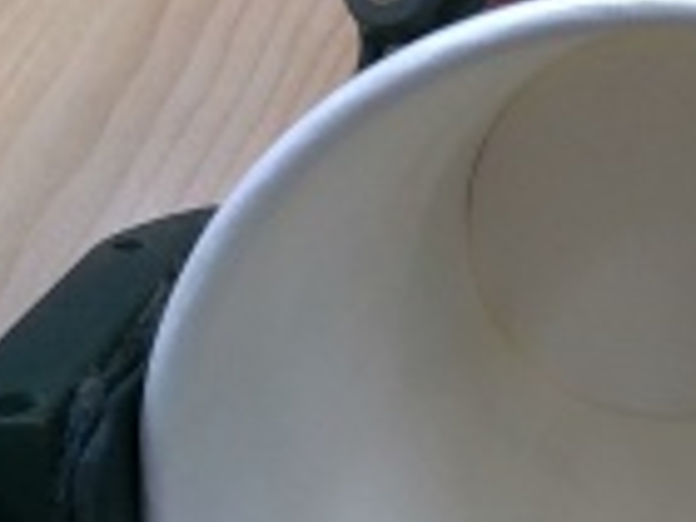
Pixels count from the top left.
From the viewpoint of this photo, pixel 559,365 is 129 mm away.
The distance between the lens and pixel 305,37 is 333 mm.
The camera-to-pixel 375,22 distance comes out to 126 mm.
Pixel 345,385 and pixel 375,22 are 49 mm apart.
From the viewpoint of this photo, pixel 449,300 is 118 mm away.
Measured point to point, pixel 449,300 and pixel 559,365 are 20 mm apart.
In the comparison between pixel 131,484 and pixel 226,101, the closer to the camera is pixel 131,484.
